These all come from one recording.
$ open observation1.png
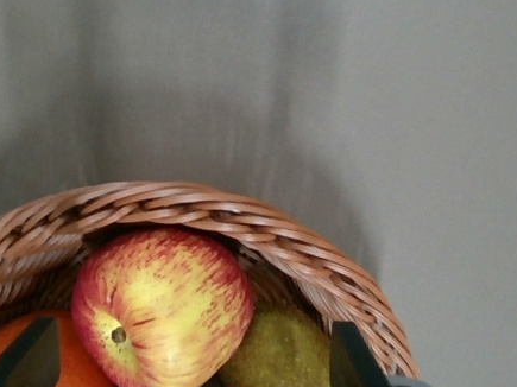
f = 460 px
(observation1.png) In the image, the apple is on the left.
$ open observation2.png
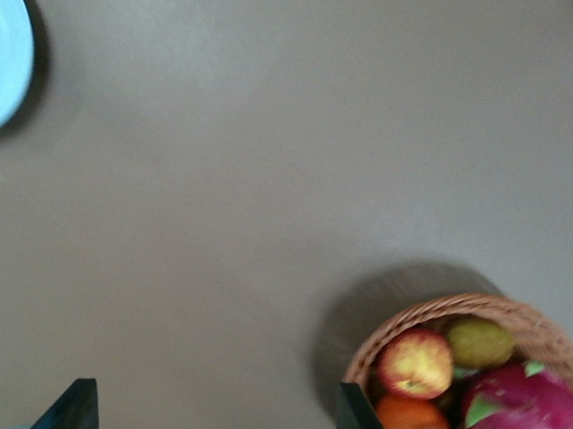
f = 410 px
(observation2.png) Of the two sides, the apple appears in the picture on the right.
